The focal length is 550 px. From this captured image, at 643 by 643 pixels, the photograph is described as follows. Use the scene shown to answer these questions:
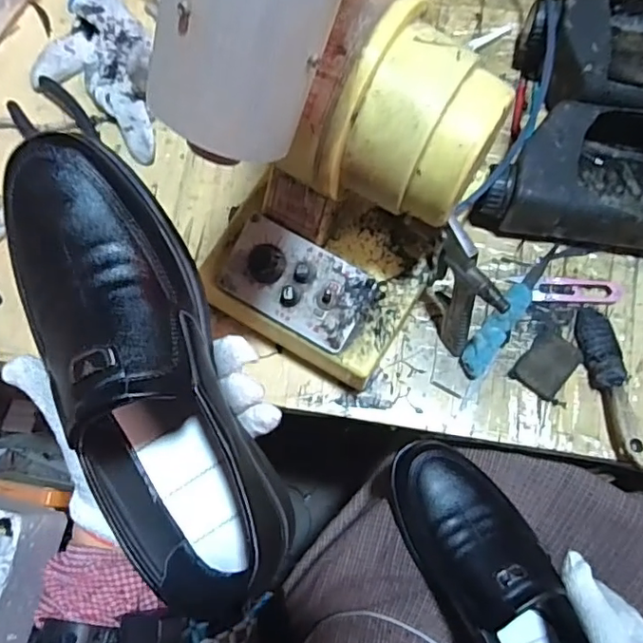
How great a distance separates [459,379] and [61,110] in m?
0.475

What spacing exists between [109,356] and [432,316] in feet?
1.080

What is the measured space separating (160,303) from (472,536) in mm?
293

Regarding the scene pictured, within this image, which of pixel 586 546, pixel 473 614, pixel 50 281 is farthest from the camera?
pixel 586 546

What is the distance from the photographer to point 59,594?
0.315 meters

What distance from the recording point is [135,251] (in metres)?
0.291

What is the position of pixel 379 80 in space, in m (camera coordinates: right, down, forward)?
(0.033, -0.131, 0.345)

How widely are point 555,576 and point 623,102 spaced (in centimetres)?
41.5

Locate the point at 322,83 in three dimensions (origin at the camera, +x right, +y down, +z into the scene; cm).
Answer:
(0.1, -12.9, 34.3)

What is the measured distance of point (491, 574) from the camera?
386 millimetres

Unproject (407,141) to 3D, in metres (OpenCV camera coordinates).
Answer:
(0.051, -0.100, 0.347)

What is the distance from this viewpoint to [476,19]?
0.623 metres

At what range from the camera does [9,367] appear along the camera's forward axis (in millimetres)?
313

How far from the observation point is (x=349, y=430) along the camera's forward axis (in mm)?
959

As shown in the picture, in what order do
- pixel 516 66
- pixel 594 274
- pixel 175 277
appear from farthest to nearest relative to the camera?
pixel 516 66, pixel 594 274, pixel 175 277

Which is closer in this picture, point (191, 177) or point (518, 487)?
point (518, 487)

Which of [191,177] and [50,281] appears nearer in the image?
[50,281]

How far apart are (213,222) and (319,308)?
0.170 meters

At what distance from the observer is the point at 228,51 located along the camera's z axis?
22.0 cm

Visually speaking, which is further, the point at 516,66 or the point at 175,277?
the point at 516,66

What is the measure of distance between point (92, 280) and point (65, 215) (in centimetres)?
3.9

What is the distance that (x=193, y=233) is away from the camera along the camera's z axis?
54.6 cm

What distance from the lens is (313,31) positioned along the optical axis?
229mm
